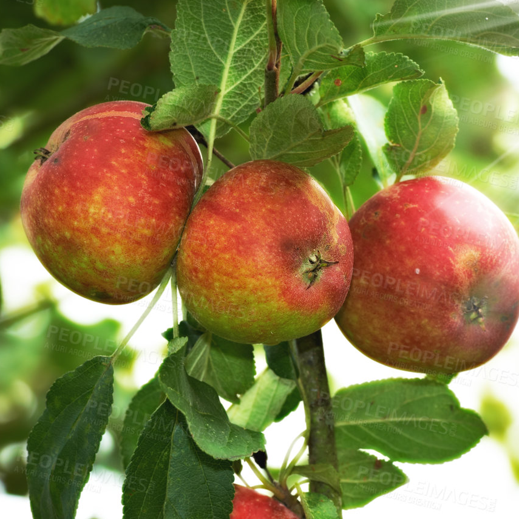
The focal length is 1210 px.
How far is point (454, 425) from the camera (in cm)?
50.2
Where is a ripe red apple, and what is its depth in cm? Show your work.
Location: (109, 202)
Opposite edges: (84, 296), (136, 102)
Apparent size = sqrt((136 - 84)^2 + (296 - 102)^2) = 201 px
Real size: about 6.9 cm
Distance = focal length * real size / apparent size = 1210 * 6.9 / 201 = 41.5 cm
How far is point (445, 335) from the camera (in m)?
0.467
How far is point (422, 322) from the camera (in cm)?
46.3
